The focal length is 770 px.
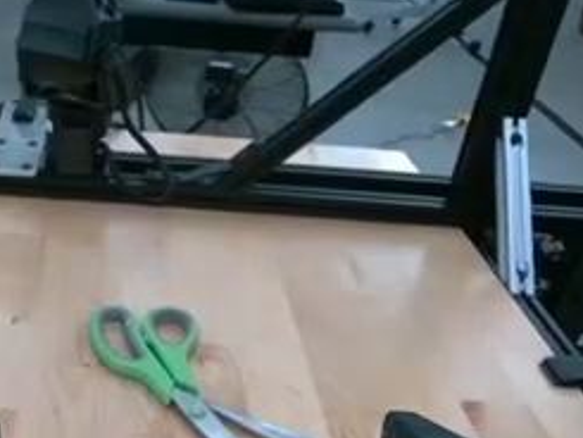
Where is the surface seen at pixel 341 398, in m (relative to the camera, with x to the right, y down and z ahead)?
(0.031, 0.114, 0.498)

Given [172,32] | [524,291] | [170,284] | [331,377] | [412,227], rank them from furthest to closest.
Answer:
[172,32], [412,227], [524,291], [170,284], [331,377]

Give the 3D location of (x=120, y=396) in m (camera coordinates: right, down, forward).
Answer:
(-0.103, 0.108, 0.455)

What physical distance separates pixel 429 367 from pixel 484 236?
0.222 meters

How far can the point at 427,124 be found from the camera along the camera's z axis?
11.312 feet

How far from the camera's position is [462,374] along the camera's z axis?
54.6 centimetres

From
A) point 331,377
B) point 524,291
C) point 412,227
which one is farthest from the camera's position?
point 412,227

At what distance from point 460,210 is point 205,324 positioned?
302mm

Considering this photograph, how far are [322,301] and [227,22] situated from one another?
0.635 m

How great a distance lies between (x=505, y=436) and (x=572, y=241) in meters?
0.326

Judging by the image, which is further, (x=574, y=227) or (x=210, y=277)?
(x=574, y=227)

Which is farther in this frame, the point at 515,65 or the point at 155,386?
the point at 515,65

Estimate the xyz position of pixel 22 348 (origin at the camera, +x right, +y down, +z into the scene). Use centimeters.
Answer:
(-17.3, 8.3, 47.5)

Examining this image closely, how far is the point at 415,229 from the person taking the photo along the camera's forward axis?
73.6cm

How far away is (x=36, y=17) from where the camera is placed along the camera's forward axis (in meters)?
0.617

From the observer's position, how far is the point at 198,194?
2.298 ft

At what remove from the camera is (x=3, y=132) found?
0.716 metres

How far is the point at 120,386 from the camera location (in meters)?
0.462

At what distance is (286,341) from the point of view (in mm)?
543

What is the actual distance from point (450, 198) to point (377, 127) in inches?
103.27

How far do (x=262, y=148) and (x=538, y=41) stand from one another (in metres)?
0.231

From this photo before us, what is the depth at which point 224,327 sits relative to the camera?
1.785 feet

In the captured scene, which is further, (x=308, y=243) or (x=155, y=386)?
(x=308, y=243)
